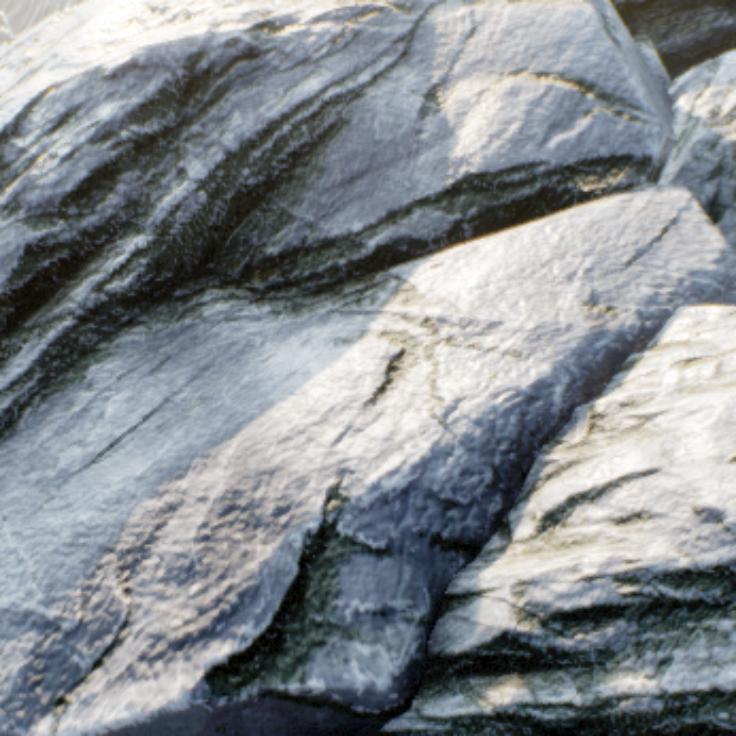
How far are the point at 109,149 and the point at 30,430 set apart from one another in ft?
14.2

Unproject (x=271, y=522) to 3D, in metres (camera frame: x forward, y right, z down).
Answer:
(5.53, -0.83, 1.29)

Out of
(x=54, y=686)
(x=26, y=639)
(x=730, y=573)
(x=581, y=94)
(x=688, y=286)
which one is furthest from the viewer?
(x=581, y=94)

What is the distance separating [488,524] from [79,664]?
348 cm

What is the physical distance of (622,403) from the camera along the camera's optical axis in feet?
20.3

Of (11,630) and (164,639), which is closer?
(164,639)

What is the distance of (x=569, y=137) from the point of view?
31.4 feet

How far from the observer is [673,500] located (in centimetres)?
502

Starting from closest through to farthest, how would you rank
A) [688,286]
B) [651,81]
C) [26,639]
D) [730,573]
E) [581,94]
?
[730,573], [26,639], [688,286], [581,94], [651,81]

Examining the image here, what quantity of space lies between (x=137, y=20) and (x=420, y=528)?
11066 millimetres

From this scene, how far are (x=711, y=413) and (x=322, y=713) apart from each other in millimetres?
3602

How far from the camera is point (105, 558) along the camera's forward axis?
5.63 metres

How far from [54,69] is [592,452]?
34.9ft

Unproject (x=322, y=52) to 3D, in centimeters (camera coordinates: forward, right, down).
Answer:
(1133, -85, -501)

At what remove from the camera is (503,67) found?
35.9ft

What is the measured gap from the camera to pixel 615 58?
1051cm

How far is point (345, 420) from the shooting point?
644 centimetres

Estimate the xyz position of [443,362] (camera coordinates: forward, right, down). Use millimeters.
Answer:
(6894, 665, -26)

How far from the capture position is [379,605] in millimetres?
5227

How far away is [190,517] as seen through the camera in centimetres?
577

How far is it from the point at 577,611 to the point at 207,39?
32.6 ft

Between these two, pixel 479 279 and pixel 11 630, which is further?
pixel 479 279

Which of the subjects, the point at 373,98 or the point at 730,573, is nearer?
the point at 730,573
